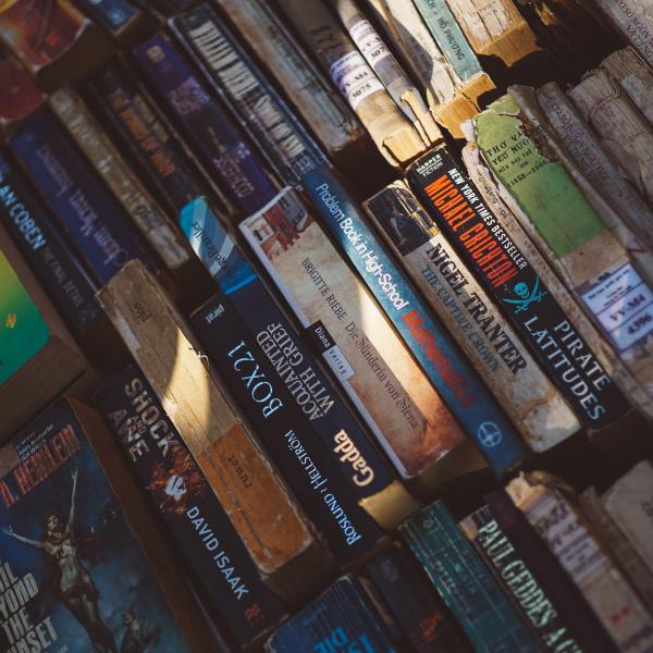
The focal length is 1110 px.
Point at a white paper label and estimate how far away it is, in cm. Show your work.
Pixel: (355, 78)
Endpoints: (341, 57), (367, 96)
Size in the image = √((367 − 341)² + (96 − 57)²) = 47 px
Actual size ≈ 3.0 cm
Depth = focal length × actual size ÷ size in the image = 1110 × 3.0 ÷ 47 = 70.9 cm
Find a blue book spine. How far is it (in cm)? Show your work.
Pixel: (294, 365)
Endpoints: (189, 205), (398, 518)
Size in the image = √((398 − 189)² + (518 − 205)²) = 376 px
Actual size ≈ 22.2 cm
Depth = focal length × actual size ÷ size in the image = 1110 × 22.2 ÷ 376 = 65.5 cm
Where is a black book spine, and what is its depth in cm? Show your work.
Pixel: (188, 505)
Endpoints: (112, 379), (260, 633)
Size in the image = √((260 − 112)² + (633 − 379)²) = 294 px
Actual size ≈ 18.0 cm
Depth = focal length × actual size ÷ size in the image = 1110 × 18.0 ÷ 294 = 68.0 cm
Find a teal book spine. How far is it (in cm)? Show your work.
Pixel: (466, 583)
Endpoints: (417, 514), (516, 652)
Size in the image = √((516 − 417)² + (652 − 514)²) = 170 px
Actual size ≈ 9.3 cm
Depth = focal length × actual size ÷ size in the image = 1110 × 9.3 ÷ 170 = 60.7 cm
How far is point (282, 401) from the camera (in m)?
0.660
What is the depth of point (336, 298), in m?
0.655
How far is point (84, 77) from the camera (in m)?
0.769
